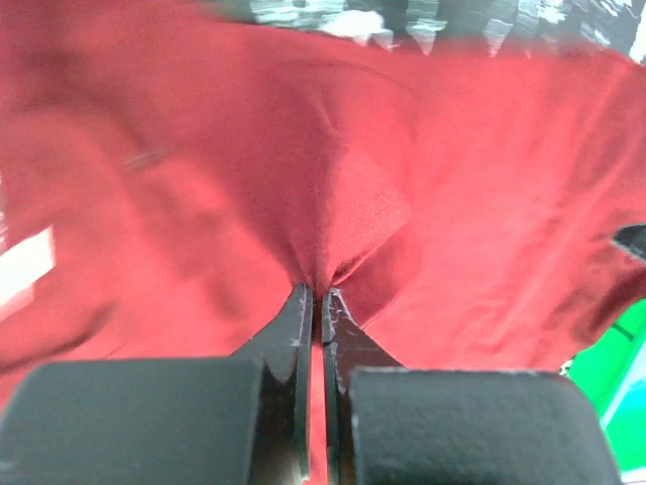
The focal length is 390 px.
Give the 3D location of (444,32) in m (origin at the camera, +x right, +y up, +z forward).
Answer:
(0.076, 0.135, 0.247)

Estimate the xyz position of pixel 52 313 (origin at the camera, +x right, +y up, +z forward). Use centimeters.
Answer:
(-17.4, -4.3, 25.0)

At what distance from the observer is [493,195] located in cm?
30.8

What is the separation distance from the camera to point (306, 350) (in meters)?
0.089

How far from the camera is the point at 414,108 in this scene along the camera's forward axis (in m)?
0.256

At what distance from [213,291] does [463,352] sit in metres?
0.247

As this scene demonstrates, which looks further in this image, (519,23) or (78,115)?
(519,23)

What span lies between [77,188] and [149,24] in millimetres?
98

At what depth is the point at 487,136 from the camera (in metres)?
0.283

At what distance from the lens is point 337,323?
103 millimetres

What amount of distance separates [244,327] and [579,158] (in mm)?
298

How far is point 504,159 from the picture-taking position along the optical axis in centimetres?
29.6

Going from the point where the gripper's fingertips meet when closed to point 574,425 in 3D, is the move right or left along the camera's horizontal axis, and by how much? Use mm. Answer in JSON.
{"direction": "right", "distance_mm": 22}

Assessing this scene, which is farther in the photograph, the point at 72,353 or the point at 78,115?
the point at 72,353

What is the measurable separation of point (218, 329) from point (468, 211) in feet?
0.684

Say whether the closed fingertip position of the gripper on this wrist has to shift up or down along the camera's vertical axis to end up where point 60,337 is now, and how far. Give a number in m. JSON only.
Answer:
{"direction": "down", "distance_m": 0.041}

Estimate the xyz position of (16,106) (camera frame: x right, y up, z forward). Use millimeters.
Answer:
(-156, 71, 198)

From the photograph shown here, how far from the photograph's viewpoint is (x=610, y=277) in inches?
14.88

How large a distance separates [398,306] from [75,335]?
0.780ft

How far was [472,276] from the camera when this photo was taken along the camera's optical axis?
340 mm

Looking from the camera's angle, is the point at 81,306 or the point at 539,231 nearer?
the point at 81,306

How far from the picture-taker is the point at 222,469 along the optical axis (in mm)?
30

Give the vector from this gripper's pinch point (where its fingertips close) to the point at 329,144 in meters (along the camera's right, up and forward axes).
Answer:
(0.005, 0.076, 0.073)

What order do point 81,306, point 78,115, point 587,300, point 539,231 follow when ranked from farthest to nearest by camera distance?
point 587,300, point 539,231, point 81,306, point 78,115

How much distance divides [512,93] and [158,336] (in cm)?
30.0

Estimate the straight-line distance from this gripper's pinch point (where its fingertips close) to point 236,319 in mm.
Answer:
142

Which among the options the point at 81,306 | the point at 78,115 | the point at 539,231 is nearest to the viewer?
the point at 78,115
